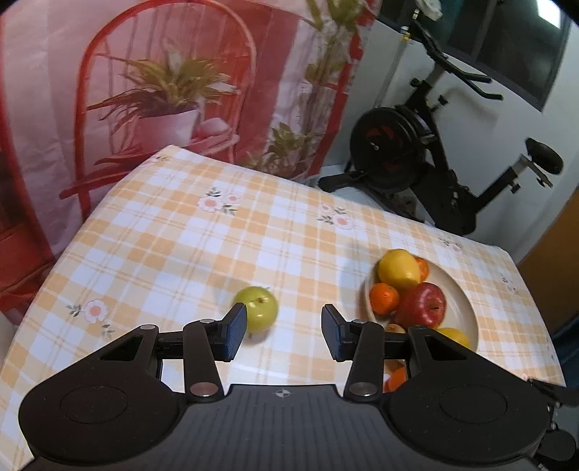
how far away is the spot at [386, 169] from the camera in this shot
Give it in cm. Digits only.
134.8

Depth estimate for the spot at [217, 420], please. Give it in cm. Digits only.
4.9

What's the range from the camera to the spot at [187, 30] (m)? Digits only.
0.358

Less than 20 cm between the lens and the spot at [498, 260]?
no

